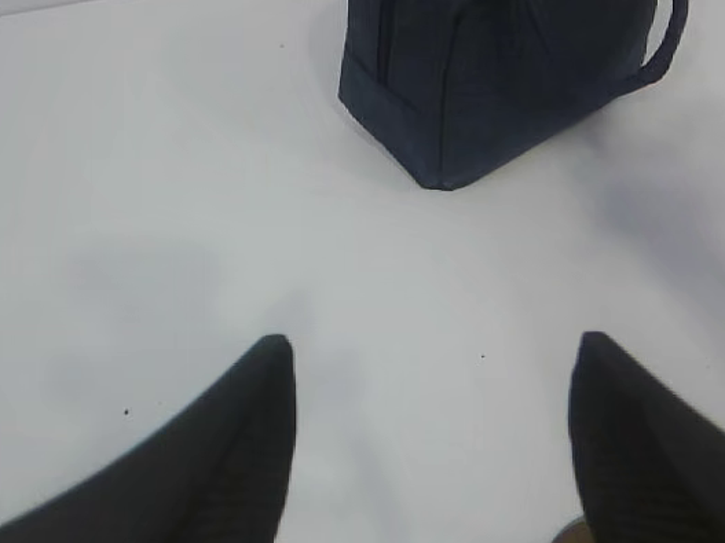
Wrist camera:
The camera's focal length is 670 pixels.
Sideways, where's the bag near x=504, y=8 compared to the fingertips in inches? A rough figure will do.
right 2
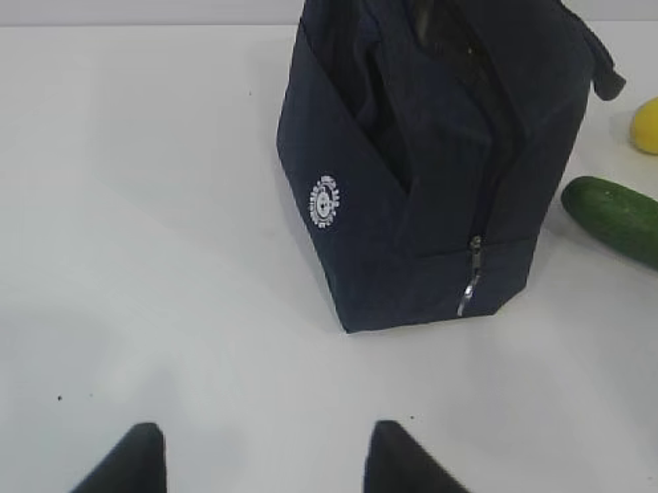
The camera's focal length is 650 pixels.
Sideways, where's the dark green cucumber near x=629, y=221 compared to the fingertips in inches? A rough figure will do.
right 10
